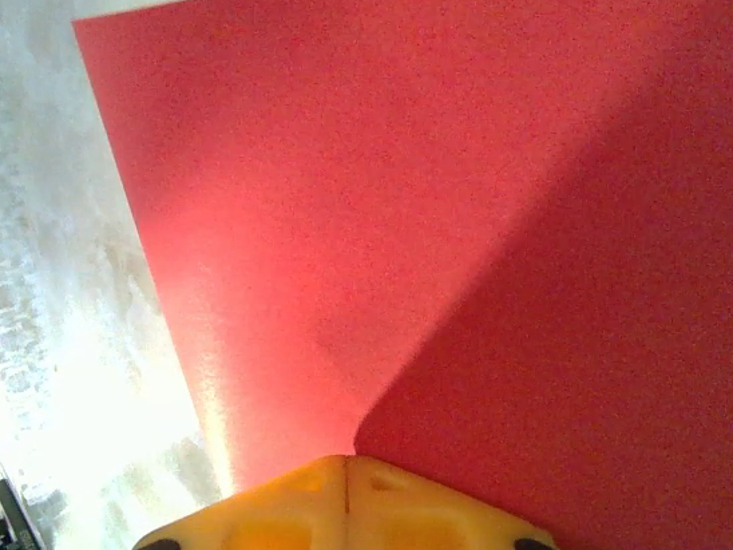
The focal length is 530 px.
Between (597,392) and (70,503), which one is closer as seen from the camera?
(597,392)

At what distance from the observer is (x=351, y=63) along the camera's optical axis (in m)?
0.07

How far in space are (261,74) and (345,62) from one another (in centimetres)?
1.8

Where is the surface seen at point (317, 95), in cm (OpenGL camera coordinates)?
(-0.7, 2.6, -7.7)

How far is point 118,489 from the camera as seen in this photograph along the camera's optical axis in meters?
0.20

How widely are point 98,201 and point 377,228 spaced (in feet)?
0.38

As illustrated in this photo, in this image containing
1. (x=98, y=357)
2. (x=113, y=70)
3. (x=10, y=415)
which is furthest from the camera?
(x=10, y=415)

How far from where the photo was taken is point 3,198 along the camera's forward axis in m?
0.24

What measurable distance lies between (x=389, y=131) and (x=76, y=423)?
0.22 m

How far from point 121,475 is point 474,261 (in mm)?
187

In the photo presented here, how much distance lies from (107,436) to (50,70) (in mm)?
133

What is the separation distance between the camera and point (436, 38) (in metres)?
0.06

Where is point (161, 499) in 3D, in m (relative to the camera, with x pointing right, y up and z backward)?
(-0.068, -0.075, -0.170)

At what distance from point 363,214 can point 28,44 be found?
163mm

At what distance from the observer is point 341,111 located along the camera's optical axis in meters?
0.07

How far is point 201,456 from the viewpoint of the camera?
14.0cm

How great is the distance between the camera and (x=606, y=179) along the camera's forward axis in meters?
0.05

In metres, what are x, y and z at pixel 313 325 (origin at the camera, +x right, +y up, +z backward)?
(-0.009, -0.009, -0.088)

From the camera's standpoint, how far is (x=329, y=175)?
3.09 inches

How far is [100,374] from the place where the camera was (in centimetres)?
18.8

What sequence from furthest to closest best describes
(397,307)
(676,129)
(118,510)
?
(118,510) → (397,307) → (676,129)

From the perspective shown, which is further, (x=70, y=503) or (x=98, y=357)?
(x=70, y=503)

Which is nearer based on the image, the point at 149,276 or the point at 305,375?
the point at 305,375
